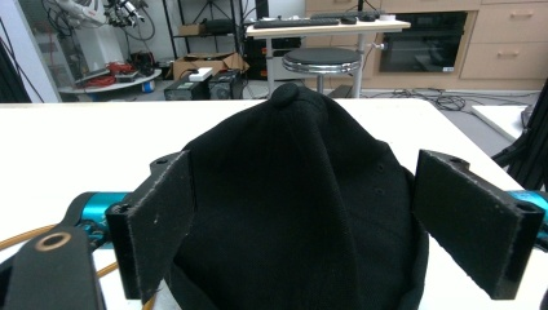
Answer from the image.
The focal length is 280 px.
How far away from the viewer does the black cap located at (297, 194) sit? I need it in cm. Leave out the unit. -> 15.1
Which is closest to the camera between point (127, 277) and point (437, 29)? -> point (127, 277)
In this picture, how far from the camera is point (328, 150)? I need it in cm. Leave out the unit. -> 16.8
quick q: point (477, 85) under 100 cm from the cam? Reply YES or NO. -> NO
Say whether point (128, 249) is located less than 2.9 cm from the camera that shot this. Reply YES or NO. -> NO
